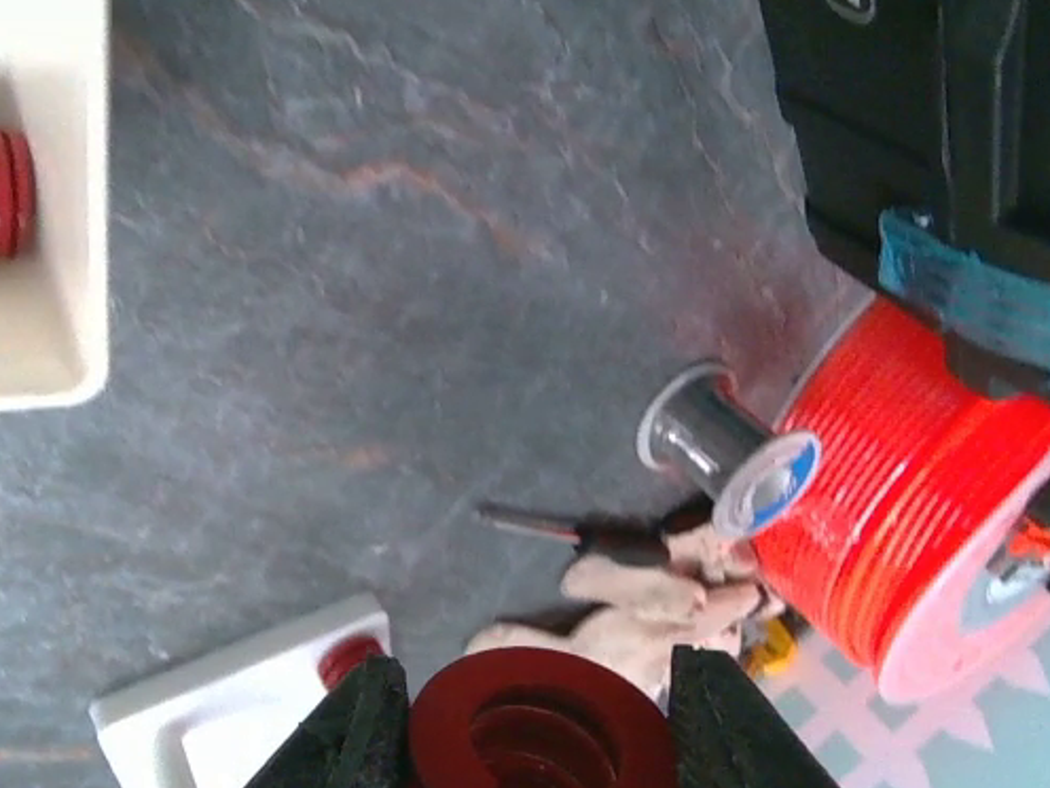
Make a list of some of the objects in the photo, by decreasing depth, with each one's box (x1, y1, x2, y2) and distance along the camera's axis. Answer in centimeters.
1. beige work glove: [466, 527, 764, 699]; 50.0 cm
2. black screwdriver: [476, 502, 671, 568]; 43.8 cm
3. solder wire spool: [635, 360, 821, 540]; 39.6 cm

